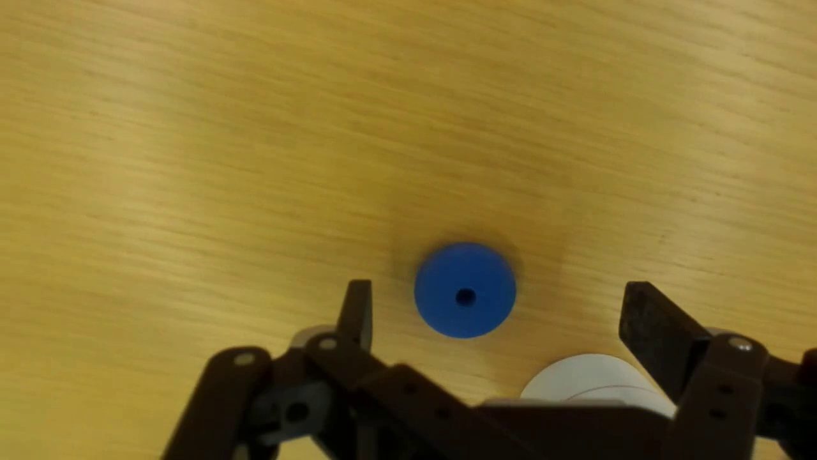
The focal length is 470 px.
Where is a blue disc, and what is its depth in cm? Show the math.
Location: (463, 283)
Edges: (414, 290), (516, 290)
Size in pixels = 516 - 414 = 102 px
Real size ≈ 3.8 cm
Depth = focal length × real size / size in pixels = 470 × 3.8 / 102 = 17.5 cm
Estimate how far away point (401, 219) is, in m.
0.172
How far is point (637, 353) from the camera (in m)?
0.150
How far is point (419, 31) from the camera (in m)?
0.151
